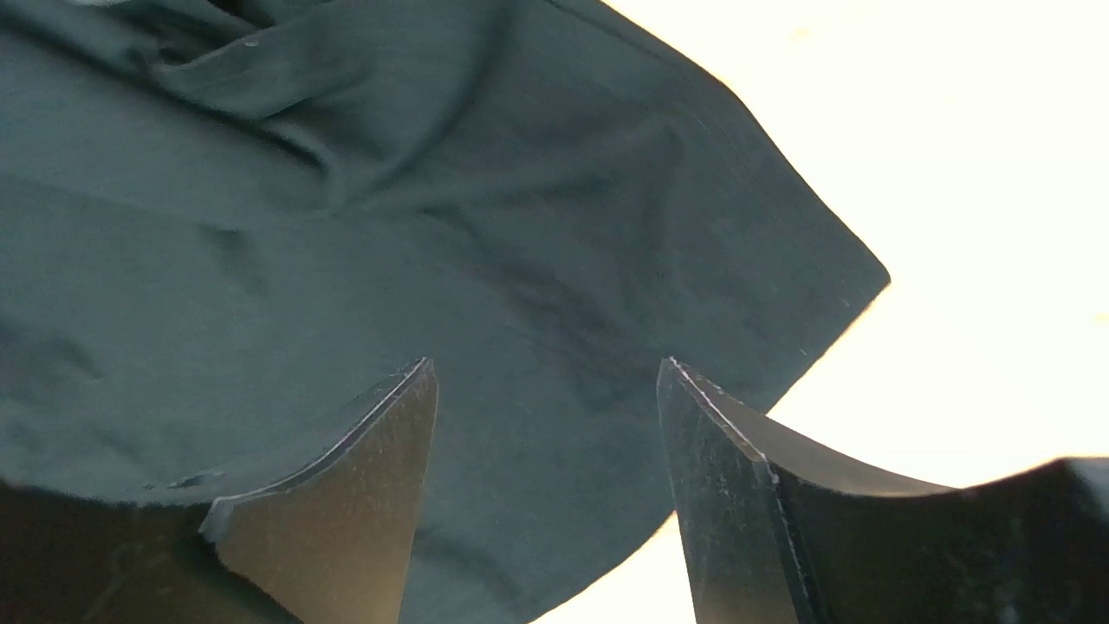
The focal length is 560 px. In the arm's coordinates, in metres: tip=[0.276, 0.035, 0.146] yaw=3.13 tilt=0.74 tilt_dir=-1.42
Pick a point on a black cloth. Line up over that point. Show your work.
Black cloth: at (340, 187)
Spot straight below the gripper: (588, 305)
Gap right in the image ~ -0.120 m
Gap up in the image ~ 0.059 m
Image right, in the arm's axes = (cos(yaw), sin(yaw)) = (cos(3.13), sin(3.13)) = (-1.000, 0.012)
Image up, in the arm's axes = (-sin(yaw), cos(yaw)) = (-0.012, -1.000)
Move = gap right * image right + gap up * image up = -0.120 * (-1.000, 0.012) + 0.059 * (-0.012, -1.000) = (0.119, -0.060) m
Target = tip + move = (0.276, 0.035) + (0.119, -0.060) = (0.395, -0.025) m
Length of the move = sqrt(0.119**2 + (-0.060)**2) = 0.133 m
Already lined up (within 0.02 m)? 0.133 >= 0.02, so no
